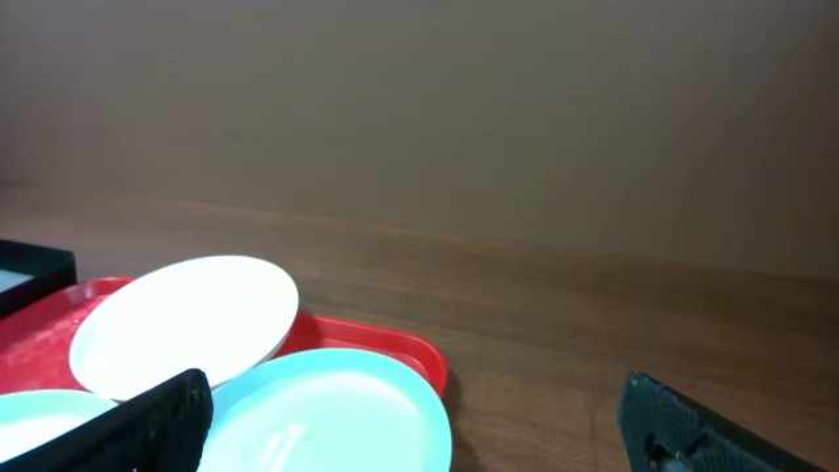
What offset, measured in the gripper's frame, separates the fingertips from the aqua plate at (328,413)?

Left 6.4 cm, down 17.5 cm and forward 15.3 cm

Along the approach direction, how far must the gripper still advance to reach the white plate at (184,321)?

26.0 cm

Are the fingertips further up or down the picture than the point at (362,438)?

Up

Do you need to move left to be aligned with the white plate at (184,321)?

Yes

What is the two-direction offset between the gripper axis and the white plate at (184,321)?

Left 22.3 cm and down 17.3 cm

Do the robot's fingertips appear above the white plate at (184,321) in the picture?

No

